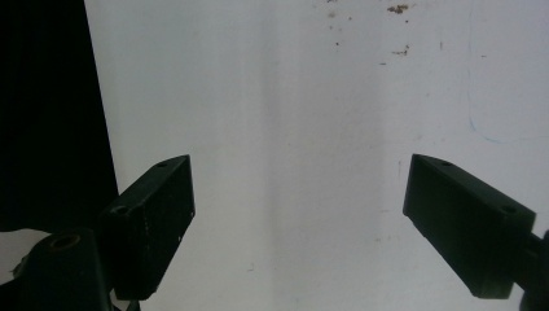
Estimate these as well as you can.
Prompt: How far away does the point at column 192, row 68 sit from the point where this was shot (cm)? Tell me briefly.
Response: About 21.6 centimeters from the camera.

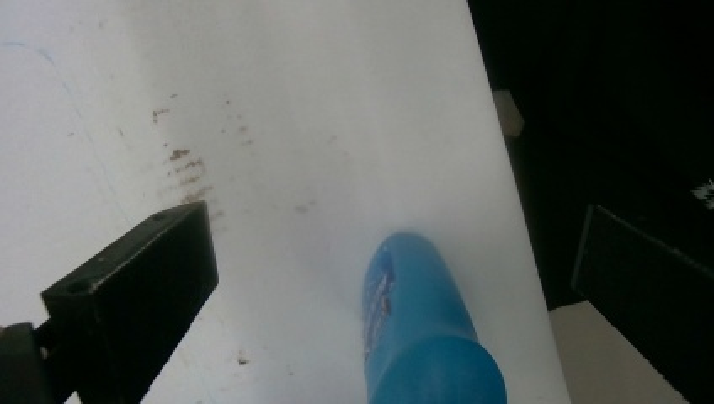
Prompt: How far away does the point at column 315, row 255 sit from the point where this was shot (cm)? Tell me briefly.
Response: About 29.0 centimeters from the camera.

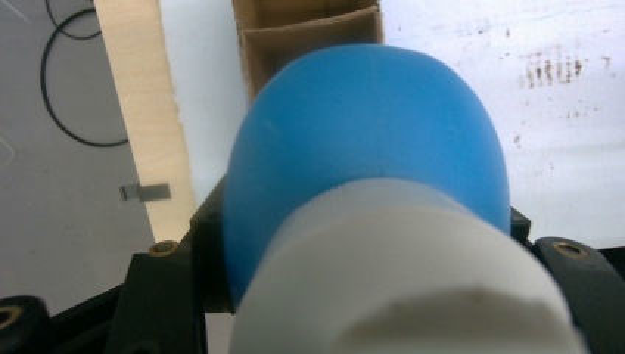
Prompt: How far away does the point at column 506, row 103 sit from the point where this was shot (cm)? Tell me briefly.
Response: About 38.3 centimeters from the camera.

